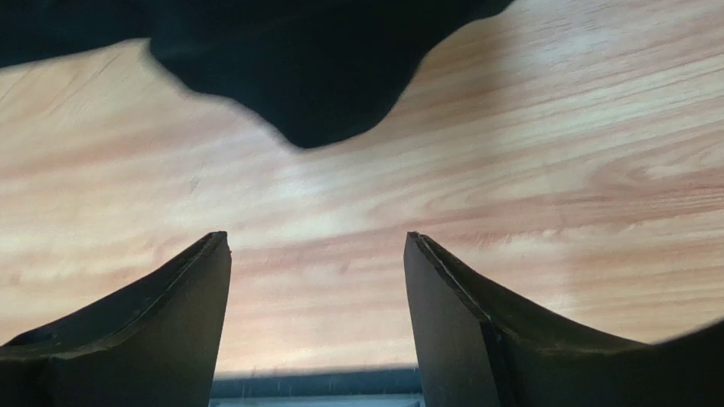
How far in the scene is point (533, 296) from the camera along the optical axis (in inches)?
7.61

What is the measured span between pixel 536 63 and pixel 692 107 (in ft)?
0.152

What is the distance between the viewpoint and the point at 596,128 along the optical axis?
160 mm

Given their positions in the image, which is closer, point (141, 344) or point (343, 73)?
point (141, 344)

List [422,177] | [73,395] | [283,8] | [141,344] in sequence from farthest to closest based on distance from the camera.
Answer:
[422,177]
[283,8]
[141,344]
[73,395]

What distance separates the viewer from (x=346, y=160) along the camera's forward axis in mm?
179

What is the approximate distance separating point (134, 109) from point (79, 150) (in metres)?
0.037

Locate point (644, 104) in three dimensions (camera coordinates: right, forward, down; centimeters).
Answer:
(8.4, 15.5, -3.0)

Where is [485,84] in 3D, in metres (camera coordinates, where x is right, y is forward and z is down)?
(0.039, 0.159, -0.038)

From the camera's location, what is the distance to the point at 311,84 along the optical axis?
163 millimetres

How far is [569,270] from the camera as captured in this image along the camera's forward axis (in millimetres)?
185

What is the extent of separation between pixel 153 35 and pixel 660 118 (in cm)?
16.7

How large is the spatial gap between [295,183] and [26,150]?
123 millimetres

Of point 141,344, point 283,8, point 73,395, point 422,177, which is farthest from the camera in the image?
point 422,177

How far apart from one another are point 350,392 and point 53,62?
7.68 inches

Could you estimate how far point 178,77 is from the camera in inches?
6.79

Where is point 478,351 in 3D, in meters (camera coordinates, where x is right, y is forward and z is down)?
(0.018, 0.080, 0.023)

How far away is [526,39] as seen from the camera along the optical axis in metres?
0.151

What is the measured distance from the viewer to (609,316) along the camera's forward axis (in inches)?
7.55

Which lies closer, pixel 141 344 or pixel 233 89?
pixel 141 344

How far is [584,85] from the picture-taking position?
15.5 centimetres

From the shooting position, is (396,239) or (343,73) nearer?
(343,73)

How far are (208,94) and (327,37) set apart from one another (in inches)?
1.96
